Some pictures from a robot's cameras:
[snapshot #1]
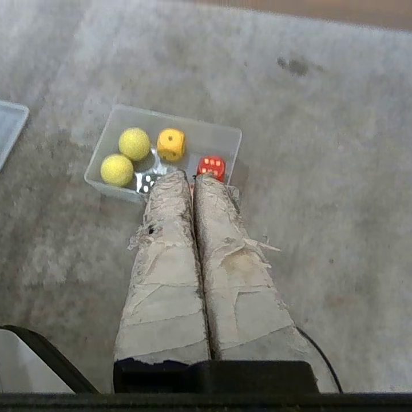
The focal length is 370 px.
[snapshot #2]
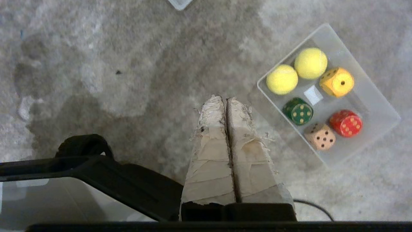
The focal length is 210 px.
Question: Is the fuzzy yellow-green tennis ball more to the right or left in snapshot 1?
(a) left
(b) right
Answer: a

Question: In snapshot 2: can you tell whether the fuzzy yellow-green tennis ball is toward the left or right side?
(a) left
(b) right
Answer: b

